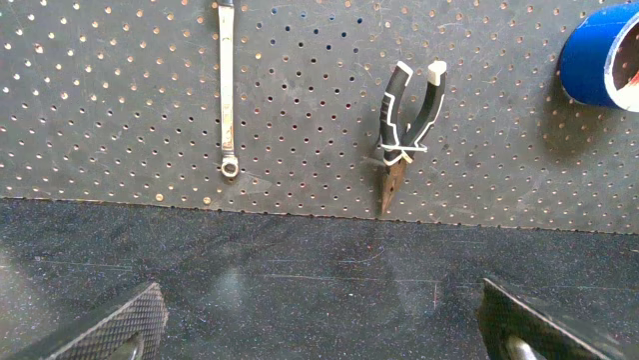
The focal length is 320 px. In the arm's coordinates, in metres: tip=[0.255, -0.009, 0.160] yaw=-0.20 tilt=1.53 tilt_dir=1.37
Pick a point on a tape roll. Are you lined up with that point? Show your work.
Tape roll: pixel (600, 55)
Spot straight below the gripper: below the picture
Gap right in the picture ≈ 0.228 m
Gap up in the picture ≈ 0.245 m
Picture right, in the arm's axes = (cos(yaw), sin(yaw)) = (cos(-0.20), sin(-0.20)) = (0.980, -0.199)
Picture up, in the arm's axes = (-sin(yaw), cos(yaw)) = (0.199, 0.980)
Move = gap right * picture right + gap up * picture up = 0.228 * (0.980, -0.199) + 0.245 * (0.199, 0.980) = (0.272, 0.195) m
Goal = tip + move = (0.255, -0.009) + (0.272, 0.195) = (0.527, 0.186) m
Length of the move = sqrt(0.272^2 + 0.195^2) = 0.335 m
Lined up (within 0.02 m)? 0.335 >= 0.02, so no
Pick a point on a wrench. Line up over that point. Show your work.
Wrench: pixel (225, 28)
Spot straight below the gripper: below the picture
Gap right in the picture ≈ -0.099 m
Gap up in the picture ≈ 0.242 m
Picture right, in the arm's axes = (cos(yaw), sin(yaw)) = (cos(-0.20), sin(-0.20)) = (0.980, -0.199)
Picture up, in the arm's axes = (-sin(yaw), cos(yaw)) = (0.199, 0.980)
Move = gap right * picture right + gap up * picture up = -0.099 * (0.980, -0.199) + 0.242 * (0.199, 0.980) = (-0.049, 0.257) m
Goal = tip + move = (0.255, -0.009) + (-0.049, 0.257) = (0.206, 0.248) m
Length of the move = sqrt((-0.049)^2 + 0.257^2) = 0.262 m
Lined up before moving (within 0.02 m)? 0.262 >= 0.02, so no
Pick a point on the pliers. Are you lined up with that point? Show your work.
Pliers: pixel (402, 134)
Spot straight below the gripper: below the picture
Gap right in the picture ≈ 0.083 m
Gap up in the picture ≈ 0.257 m
Picture right, in the arm's axes = (cos(yaw), sin(yaw)) = (cos(-0.20), sin(-0.20)) = (0.980, -0.199)
Picture up, in the arm's axes = (-sin(yaw), cos(yaw)) = (0.199, 0.980)
Move = gap right * picture right + gap up * picture up = 0.083 * (0.980, -0.199) + 0.257 * (0.199, 0.980) = (0.132, 0.235) m
Goal = tip + move = (0.255, -0.009) + (0.132, 0.235) = (0.387, 0.226) m
Length of the move = sqrt(0.132^2 + 0.235^2) = 0.270 m
Lined up (within 0.02 m)? 0.270 >= 0.02, so no
